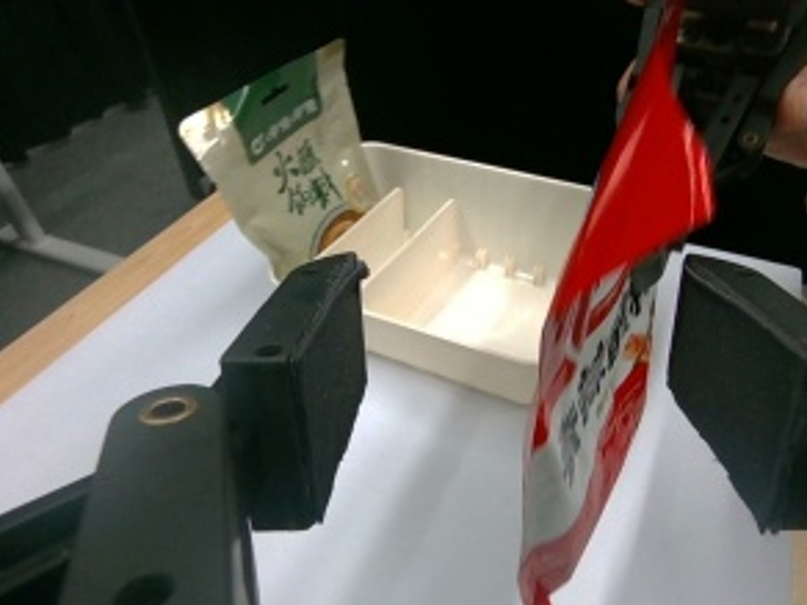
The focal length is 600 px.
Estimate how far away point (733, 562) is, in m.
0.322
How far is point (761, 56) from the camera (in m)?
0.227
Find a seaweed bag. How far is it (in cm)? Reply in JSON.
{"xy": [603, 357], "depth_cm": 21.8}
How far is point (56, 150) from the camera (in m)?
2.140
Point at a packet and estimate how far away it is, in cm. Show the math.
Location: (272, 139)
Opposite edges: (257, 82), (350, 226)
Size in pixels = sqrt((350 - 257)^2 + (226 - 82)^2) = 171 px
Actual size ≈ 12.3 cm
Distance from the camera = focal length * actual size / size in pixels = 600 * 12.3 / 171 = 43.2 cm
